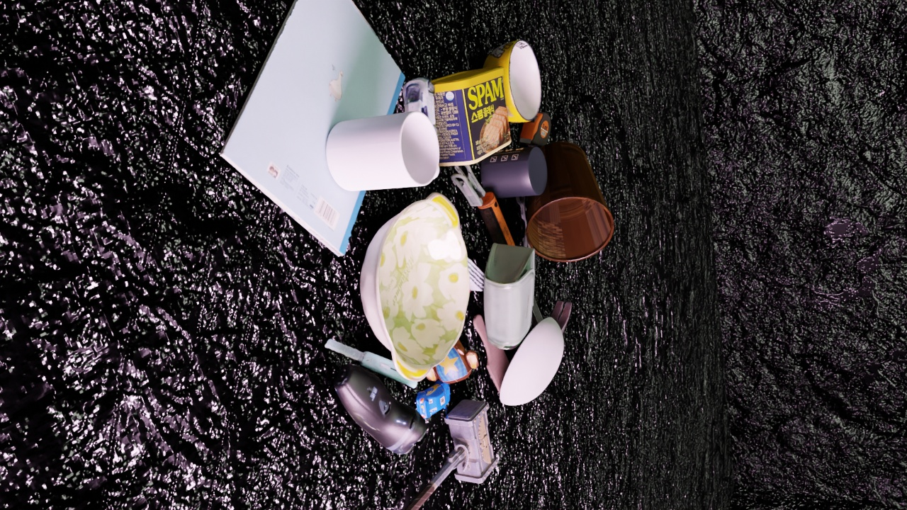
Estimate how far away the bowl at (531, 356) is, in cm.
98.1
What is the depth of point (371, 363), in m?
0.72
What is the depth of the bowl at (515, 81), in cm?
96.7
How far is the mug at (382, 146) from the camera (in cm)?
68.1
